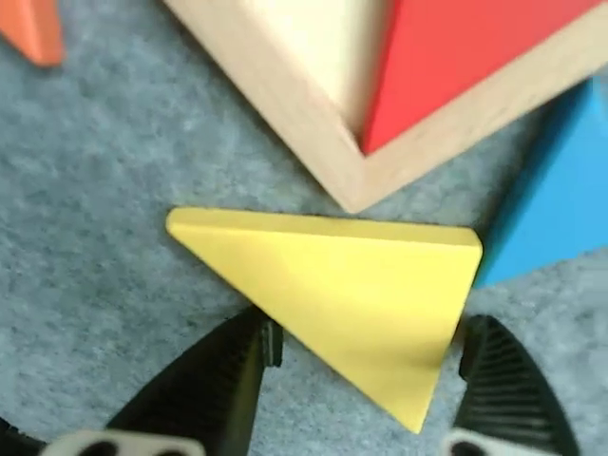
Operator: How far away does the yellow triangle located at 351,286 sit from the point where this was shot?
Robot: 3.7 inches
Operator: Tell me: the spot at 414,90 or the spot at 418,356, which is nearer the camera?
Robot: the spot at 414,90
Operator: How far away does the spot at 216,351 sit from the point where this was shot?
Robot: 3.8 inches
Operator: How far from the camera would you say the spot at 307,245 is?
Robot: 3.4 inches
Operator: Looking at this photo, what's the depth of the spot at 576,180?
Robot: 2.9 inches
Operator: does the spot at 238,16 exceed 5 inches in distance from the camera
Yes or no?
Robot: no
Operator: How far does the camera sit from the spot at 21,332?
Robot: 5.0 inches
